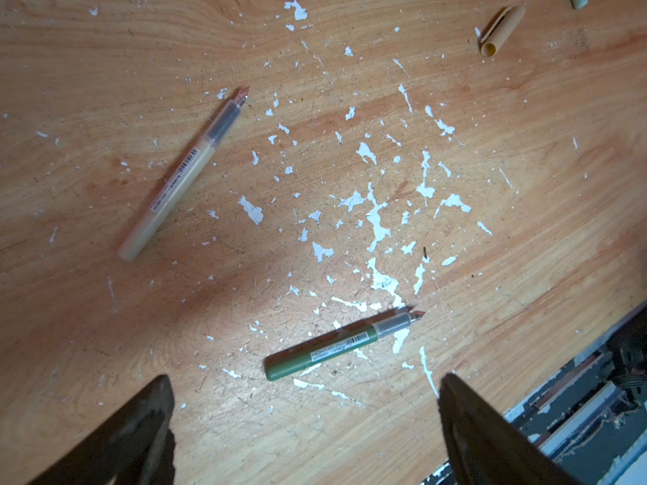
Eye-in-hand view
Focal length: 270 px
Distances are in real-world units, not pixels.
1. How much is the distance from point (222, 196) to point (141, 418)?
I'd say 12.4 cm.
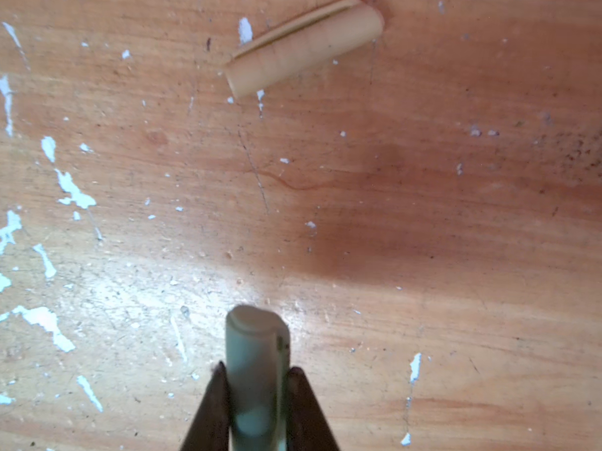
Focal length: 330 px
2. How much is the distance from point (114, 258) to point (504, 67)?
I'd say 17.2 cm.
